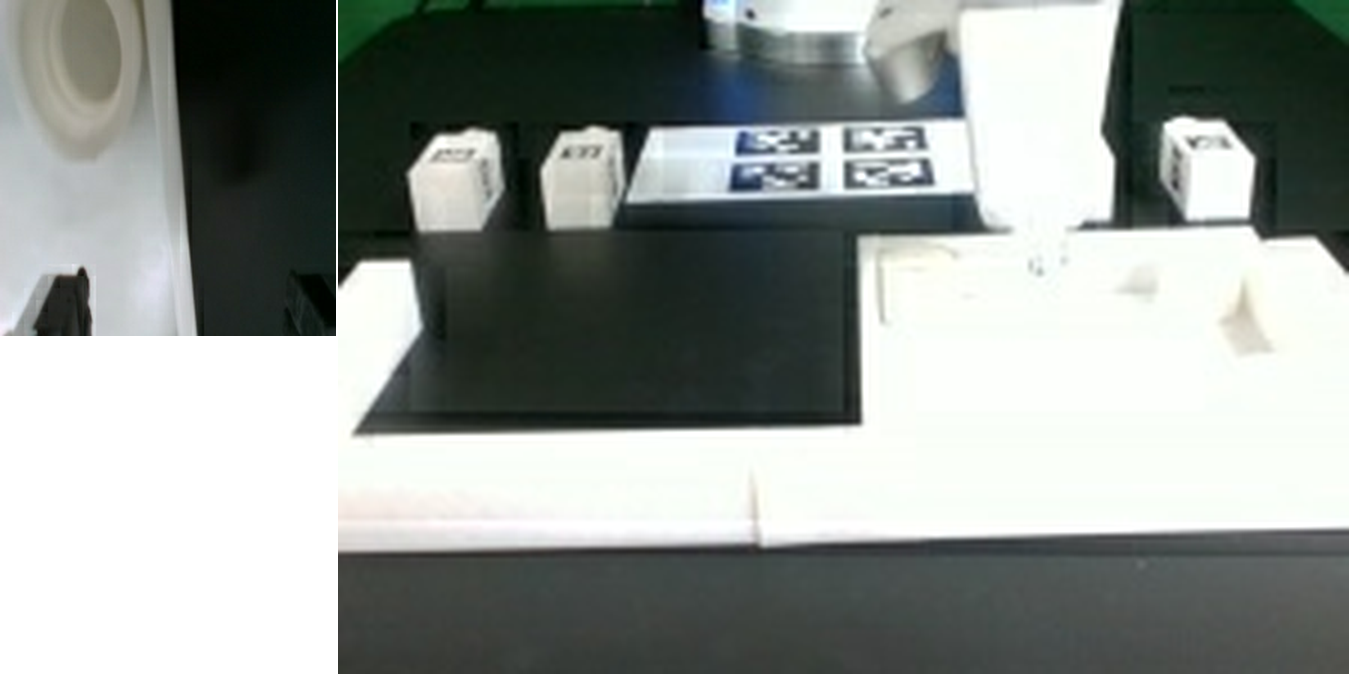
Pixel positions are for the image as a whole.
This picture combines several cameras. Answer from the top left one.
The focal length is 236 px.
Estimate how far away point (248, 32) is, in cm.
9.7
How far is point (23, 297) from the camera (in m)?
0.11
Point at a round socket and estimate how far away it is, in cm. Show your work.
Position in the image: (83, 68)
Opposite edges: (12, 79), (138, 79)
Apparent span = 138 - 12 = 126 px
True span ≈ 4.8 cm
Depth = focal length * true span / apparent span = 236 * 4.8 / 126 = 9.0 cm
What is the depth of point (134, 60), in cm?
9.4
